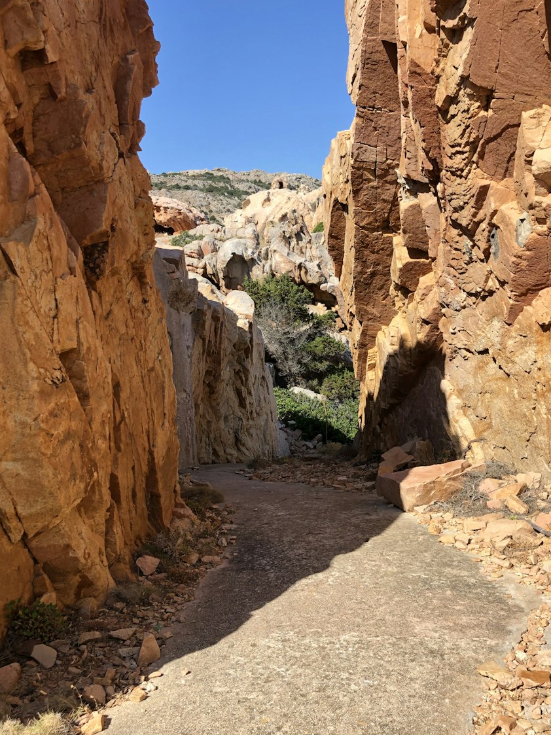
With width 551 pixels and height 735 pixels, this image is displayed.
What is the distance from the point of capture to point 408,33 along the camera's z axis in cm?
1329

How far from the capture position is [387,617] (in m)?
6.66

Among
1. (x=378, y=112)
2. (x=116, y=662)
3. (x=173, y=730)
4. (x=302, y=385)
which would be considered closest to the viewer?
(x=173, y=730)

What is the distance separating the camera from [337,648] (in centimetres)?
601

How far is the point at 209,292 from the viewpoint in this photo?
26025mm

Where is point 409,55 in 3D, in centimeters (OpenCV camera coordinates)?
(293, -682, 1309)

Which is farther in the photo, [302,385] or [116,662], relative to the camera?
[302,385]

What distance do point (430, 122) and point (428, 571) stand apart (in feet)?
32.4

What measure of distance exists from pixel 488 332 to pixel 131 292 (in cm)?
723

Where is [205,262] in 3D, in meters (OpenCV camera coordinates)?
(-4.66, -6.99, 39.60)

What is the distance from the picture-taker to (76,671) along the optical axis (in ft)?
18.5

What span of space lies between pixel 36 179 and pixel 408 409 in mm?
13080

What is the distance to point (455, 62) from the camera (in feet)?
38.0

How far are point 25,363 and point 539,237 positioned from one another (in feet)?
27.9

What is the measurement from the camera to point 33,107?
6.77 m

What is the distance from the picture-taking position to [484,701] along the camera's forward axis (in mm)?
4863

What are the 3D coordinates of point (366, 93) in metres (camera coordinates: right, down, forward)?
(2.57, -7.71, 16.83)

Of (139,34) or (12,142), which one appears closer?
(12,142)

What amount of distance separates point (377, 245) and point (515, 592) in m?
13.3

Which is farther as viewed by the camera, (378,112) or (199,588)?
(378,112)

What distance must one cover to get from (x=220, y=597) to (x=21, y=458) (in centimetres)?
349

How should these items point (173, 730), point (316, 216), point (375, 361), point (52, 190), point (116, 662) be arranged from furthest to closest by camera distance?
point (316, 216) → point (375, 361) → point (52, 190) → point (116, 662) → point (173, 730)

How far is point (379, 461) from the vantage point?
18569 mm
